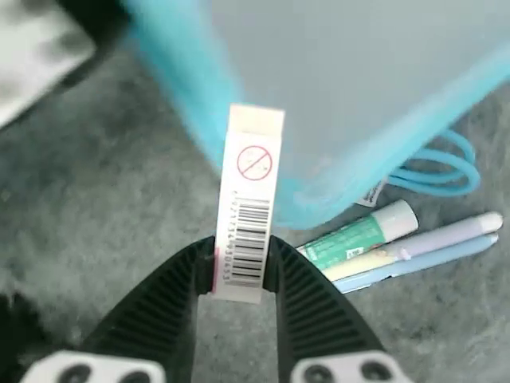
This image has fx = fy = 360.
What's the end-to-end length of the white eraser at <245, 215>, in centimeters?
About 6.5 cm

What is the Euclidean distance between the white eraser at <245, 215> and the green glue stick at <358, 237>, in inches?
About 5.1 in

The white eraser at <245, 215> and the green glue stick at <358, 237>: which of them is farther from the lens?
The green glue stick

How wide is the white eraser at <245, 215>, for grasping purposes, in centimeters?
About 1.7 cm

